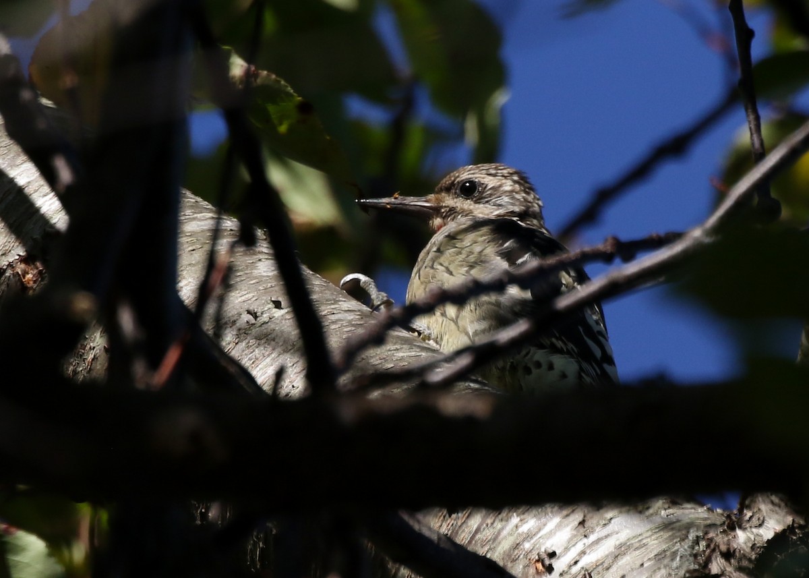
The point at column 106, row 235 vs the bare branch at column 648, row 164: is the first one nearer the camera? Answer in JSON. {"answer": true}
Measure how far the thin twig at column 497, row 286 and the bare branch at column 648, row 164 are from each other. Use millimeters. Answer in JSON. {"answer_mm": 80}
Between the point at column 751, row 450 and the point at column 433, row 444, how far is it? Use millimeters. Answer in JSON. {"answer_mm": 76}
